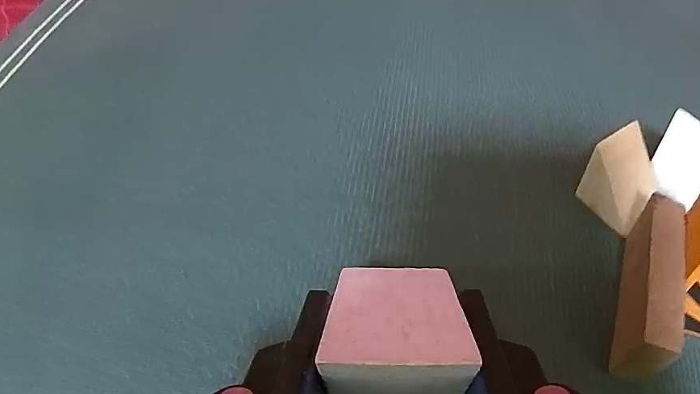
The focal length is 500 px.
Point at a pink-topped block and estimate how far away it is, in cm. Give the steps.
Location: (396, 333)
Opposite edges: (320, 339), (475, 339)
Apparent size = 475 − 320 = 155 px
Real size ≈ 3.0 cm
Distance = focal length × real size ÷ apparent size = 500 × 3.0 ÷ 155 = 9.7 cm
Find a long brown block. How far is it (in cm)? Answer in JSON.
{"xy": [645, 301], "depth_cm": 13.1}
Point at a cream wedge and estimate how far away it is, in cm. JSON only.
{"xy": [615, 176], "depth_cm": 17.4}
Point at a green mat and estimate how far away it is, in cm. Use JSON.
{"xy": [202, 123], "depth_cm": 20.9}
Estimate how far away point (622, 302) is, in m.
0.150
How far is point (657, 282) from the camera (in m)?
0.133
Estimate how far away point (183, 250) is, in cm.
16.2
